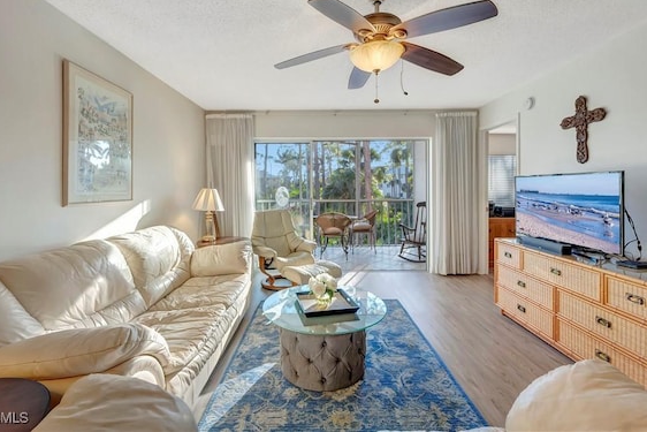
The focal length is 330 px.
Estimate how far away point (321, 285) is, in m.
2.404
